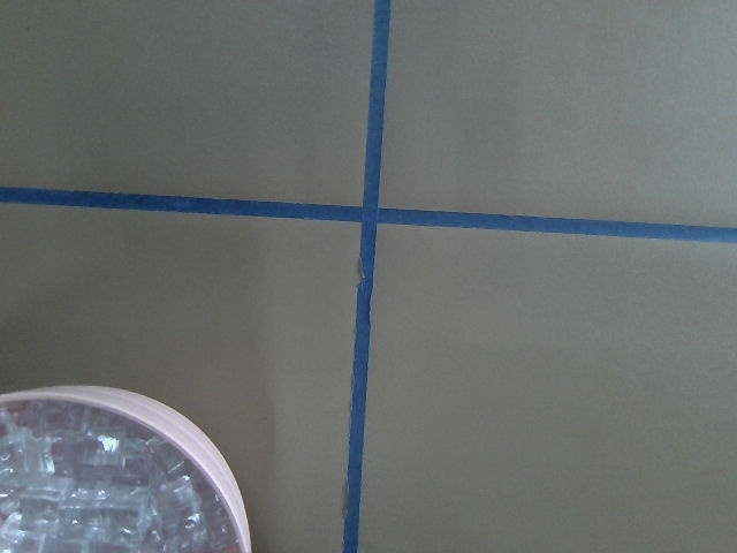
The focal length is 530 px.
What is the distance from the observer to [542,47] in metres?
0.342

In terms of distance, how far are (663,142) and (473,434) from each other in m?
0.233

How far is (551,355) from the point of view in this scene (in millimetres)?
361

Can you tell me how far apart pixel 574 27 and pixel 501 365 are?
0.226m

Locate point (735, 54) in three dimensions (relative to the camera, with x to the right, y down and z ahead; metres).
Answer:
(0.241, -0.145, 0.347)

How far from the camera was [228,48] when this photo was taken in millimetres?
335

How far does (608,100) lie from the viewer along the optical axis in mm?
347

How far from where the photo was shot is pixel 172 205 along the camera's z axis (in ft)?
1.125

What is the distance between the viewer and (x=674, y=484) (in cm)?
37.3

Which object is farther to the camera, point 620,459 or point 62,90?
point 620,459

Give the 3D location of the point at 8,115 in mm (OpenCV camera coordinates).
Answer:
(-227, -100, 334)

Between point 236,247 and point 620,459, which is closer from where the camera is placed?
point 236,247

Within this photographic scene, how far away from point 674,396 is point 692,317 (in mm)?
57

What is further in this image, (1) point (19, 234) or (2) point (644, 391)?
(2) point (644, 391)

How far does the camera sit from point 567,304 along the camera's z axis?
358mm

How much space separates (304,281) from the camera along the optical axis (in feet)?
1.149

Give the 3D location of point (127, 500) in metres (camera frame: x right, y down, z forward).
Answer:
(-0.132, 0.123, 0.290)

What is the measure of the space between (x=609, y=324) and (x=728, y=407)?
0.347 ft

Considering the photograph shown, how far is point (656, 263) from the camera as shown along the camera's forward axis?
358 mm

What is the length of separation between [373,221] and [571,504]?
0.241m

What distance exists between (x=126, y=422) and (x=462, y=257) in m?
0.223
